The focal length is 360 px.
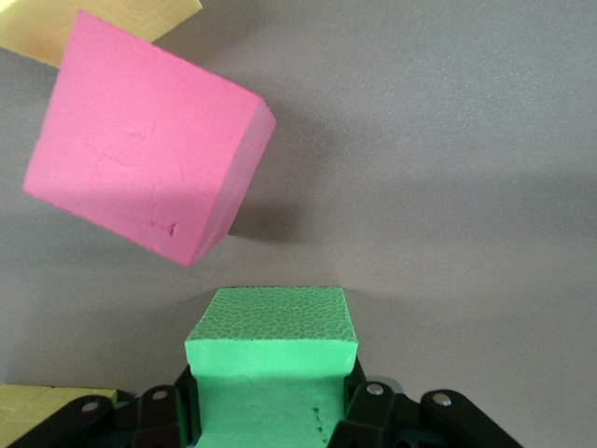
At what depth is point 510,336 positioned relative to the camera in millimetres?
180

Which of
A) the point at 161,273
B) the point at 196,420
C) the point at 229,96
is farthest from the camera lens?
the point at 161,273

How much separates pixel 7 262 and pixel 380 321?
19.0 cm

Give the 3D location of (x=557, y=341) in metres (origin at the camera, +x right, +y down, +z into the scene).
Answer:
(0.129, 0.058, 0.180)

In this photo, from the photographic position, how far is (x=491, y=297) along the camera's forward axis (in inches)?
6.97

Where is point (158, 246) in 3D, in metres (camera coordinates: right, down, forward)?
(-0.045, 0.007, 0.114)

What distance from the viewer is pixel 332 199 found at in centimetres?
17.1

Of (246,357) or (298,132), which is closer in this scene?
(246,357)

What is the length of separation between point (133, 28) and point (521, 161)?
0.583ft

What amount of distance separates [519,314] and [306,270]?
10.8 centimetres

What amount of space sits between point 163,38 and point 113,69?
0.067 metres

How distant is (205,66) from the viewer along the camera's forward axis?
0.162m

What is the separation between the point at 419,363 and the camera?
184mm

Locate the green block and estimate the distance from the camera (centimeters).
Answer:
[270,359], 11.8 centimeters

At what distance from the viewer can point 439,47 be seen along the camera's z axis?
0.520 feet

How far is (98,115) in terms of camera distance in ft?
0.352

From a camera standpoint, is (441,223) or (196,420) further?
(441,223)

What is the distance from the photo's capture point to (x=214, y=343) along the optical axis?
118 mm
